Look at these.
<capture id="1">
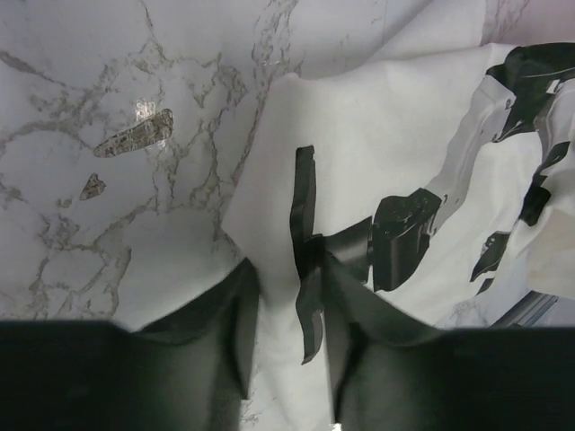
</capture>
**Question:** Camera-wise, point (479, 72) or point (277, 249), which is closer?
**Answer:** point (277, 249)

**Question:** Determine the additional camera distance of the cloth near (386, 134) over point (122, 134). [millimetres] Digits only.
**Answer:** 33

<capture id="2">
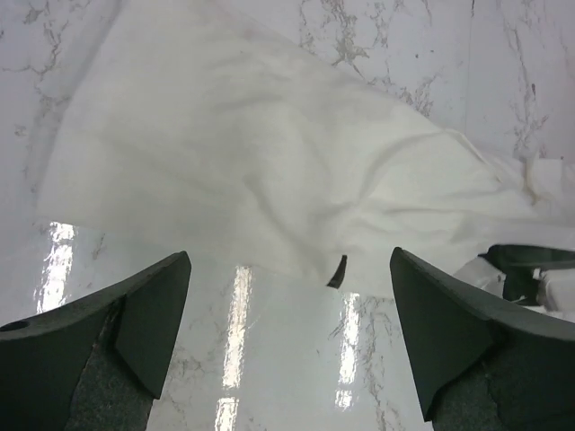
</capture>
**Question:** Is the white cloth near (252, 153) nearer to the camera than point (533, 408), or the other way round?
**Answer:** point (533, 408)

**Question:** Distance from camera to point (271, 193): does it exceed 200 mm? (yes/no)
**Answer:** yes

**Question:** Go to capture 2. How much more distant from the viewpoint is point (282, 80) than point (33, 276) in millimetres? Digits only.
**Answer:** 74

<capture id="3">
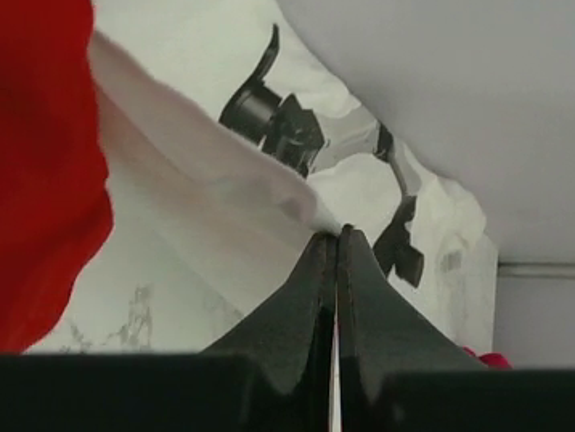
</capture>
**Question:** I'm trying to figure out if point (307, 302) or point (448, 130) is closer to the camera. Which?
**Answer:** point (307, 302)

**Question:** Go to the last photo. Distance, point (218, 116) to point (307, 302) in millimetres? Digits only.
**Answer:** 327

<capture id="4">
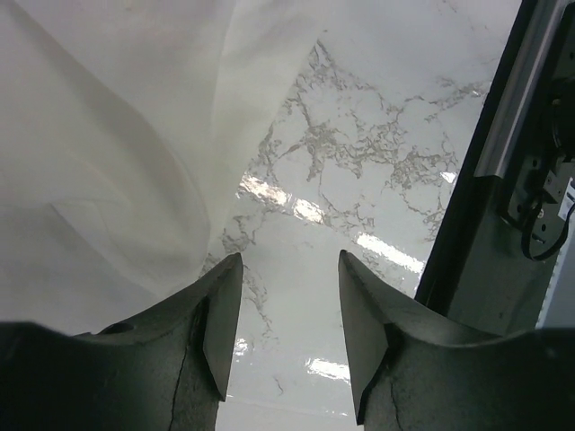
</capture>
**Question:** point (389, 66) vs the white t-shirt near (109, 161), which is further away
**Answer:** point (389, 66)

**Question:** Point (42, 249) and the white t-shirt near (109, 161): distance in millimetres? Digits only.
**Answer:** 45

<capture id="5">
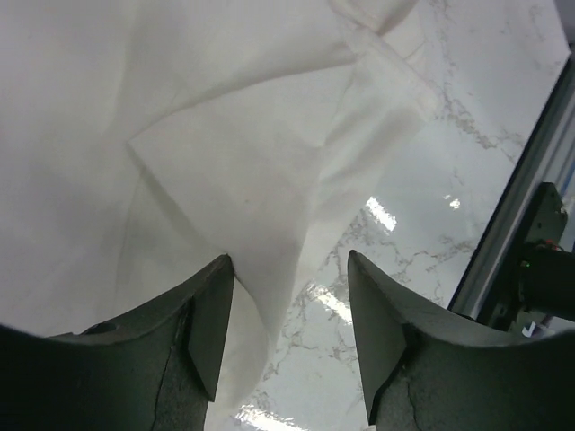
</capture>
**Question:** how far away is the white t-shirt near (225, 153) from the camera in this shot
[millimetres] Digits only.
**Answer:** 176

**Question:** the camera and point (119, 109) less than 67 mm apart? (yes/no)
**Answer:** no

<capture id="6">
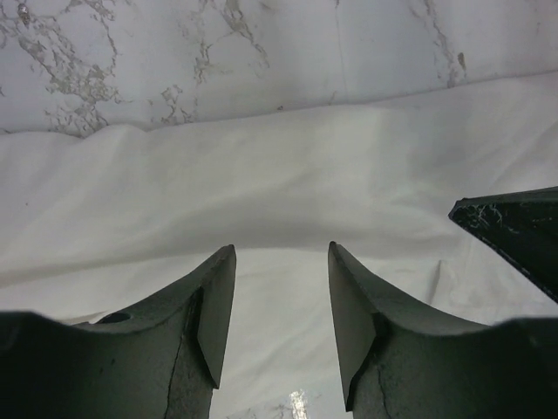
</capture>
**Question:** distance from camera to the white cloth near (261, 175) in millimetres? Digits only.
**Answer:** 234

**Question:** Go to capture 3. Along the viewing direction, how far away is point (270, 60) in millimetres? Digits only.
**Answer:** 458

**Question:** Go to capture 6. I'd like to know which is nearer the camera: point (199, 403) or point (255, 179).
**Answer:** point (199, 403)

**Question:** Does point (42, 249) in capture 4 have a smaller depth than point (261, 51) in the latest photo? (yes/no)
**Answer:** yes

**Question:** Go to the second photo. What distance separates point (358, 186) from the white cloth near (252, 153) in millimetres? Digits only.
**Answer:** 97

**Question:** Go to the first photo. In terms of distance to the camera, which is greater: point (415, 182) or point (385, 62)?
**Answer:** point (415, 182)

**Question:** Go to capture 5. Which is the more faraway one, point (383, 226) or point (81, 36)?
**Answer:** point (383, 226)

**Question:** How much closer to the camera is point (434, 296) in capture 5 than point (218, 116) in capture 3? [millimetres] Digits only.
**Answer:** 121

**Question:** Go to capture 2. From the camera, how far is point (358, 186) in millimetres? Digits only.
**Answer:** 299

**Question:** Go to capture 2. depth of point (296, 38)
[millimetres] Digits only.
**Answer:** 281

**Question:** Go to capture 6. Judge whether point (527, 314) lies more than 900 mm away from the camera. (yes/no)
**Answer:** no

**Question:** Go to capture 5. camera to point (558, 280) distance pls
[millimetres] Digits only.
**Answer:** 307

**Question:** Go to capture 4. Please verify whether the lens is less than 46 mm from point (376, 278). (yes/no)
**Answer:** no

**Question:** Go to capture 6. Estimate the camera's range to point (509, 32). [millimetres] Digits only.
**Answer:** 291

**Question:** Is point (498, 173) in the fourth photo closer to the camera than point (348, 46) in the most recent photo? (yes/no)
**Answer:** no

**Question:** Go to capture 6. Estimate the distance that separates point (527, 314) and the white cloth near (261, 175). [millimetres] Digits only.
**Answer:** 347

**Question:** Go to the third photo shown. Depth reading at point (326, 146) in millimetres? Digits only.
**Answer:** 523

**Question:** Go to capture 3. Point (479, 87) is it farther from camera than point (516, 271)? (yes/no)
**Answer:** no

